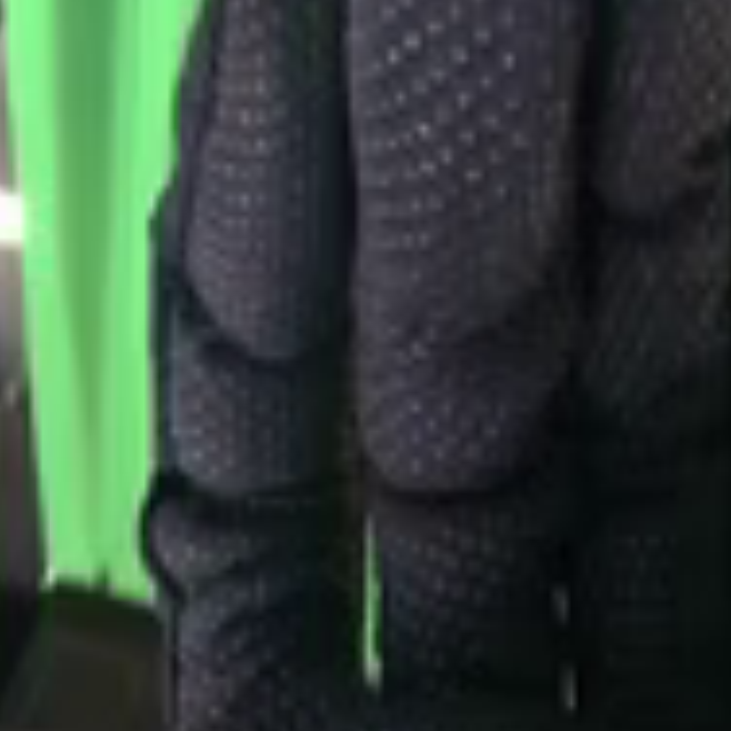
The point at (58, 618) has a depth from the camera of 2.86 m.
The point at (112, 540) sits 1.53 m from the camera.
From the viewpoint of this photo, the point at (97, 431) is 1.48 m away.
In the comparison between the point at (104, 649) and the point at (136, 11), the closer to the camera is the point at (136, 11).
